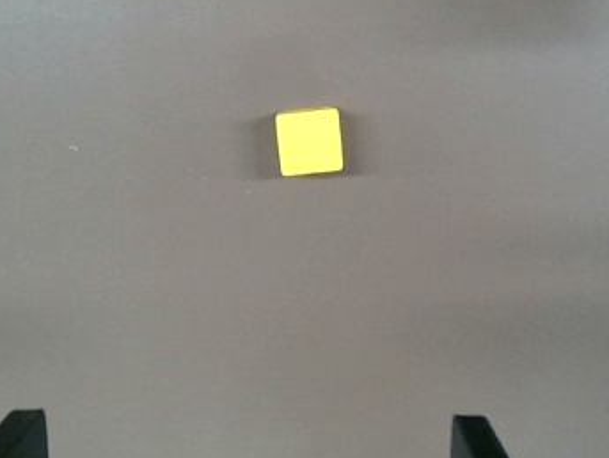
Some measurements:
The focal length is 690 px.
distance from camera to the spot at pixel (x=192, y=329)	62.7 cm
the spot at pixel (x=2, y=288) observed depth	61.6 cm
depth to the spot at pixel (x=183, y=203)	60.0 cm
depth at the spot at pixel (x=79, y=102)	57.8 cm
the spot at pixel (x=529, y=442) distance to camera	65.8 cm
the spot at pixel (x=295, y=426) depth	65.1 cm
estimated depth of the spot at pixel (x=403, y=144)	59.0 cm
